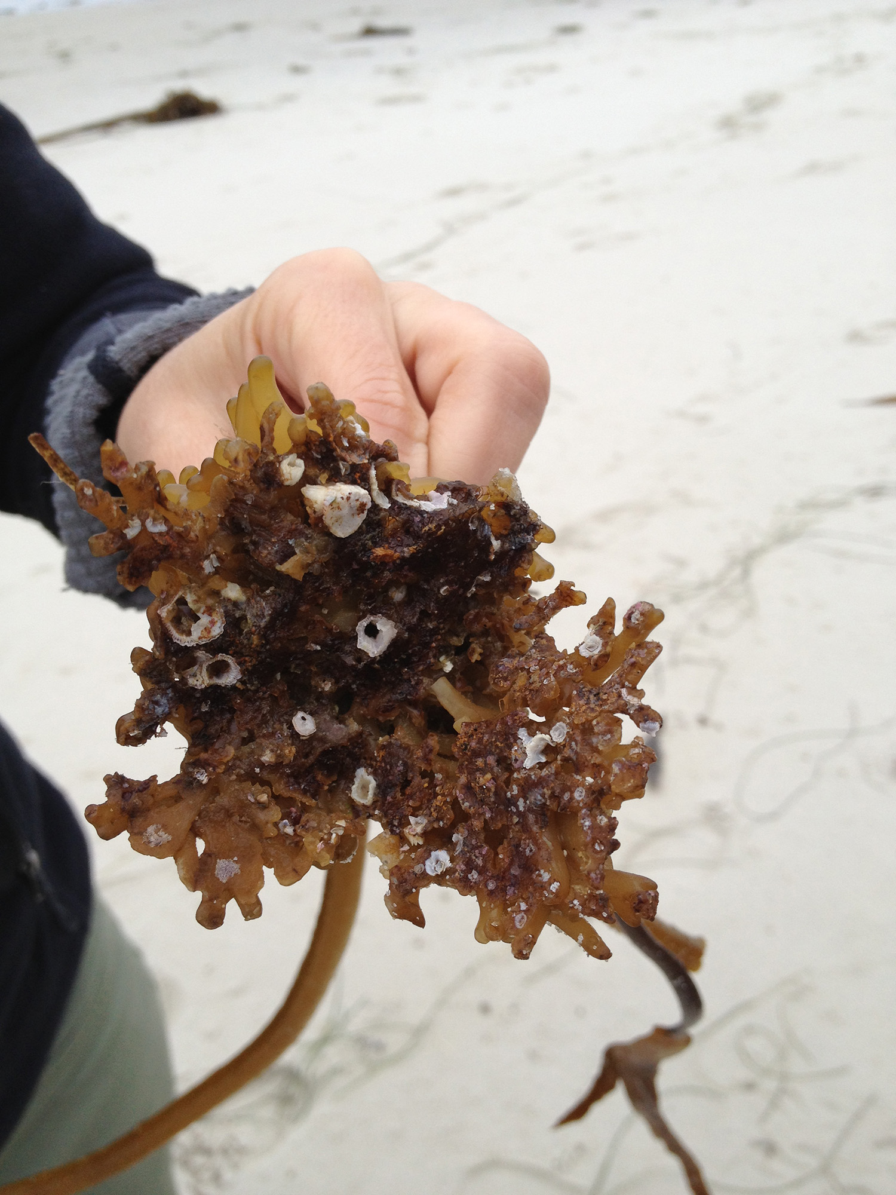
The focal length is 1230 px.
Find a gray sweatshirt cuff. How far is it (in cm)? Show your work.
Position in the image: (86, 405)
Opposite edges: (69, 584), (141, 312)
Size in the image = √((141 − 69)² + (584 − 312)²) = 281 px
True size ≈ 8.0 cm
Depth = focal length × true size ÷ size in the image = 1230 × 8.0 ÷ 281 = 35.0 cm
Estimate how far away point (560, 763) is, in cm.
22.9
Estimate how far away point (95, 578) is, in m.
0.356
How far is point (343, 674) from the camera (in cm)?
24.5
